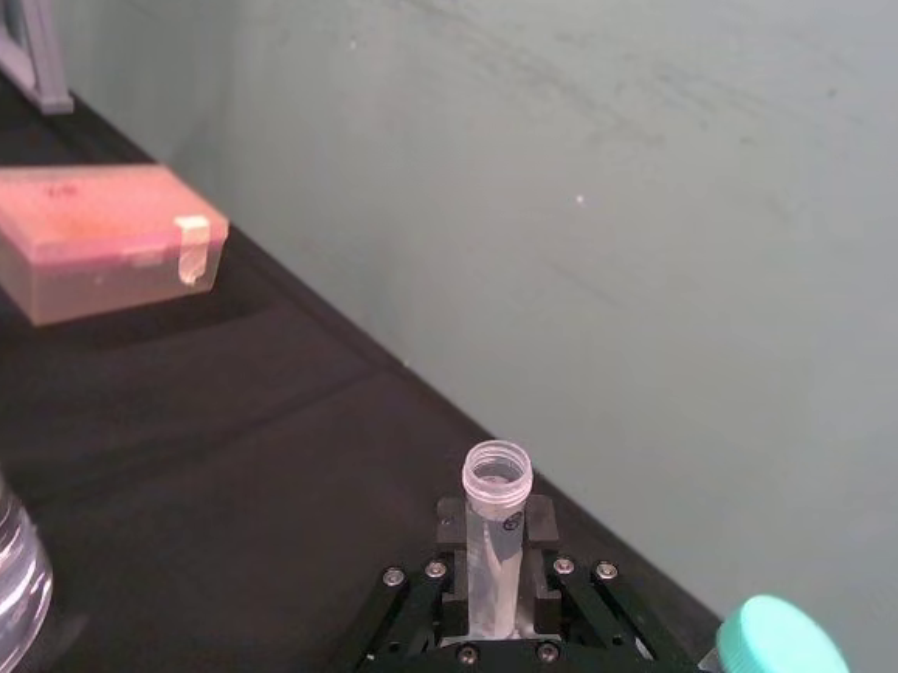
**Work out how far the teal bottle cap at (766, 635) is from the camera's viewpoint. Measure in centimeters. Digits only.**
17.3

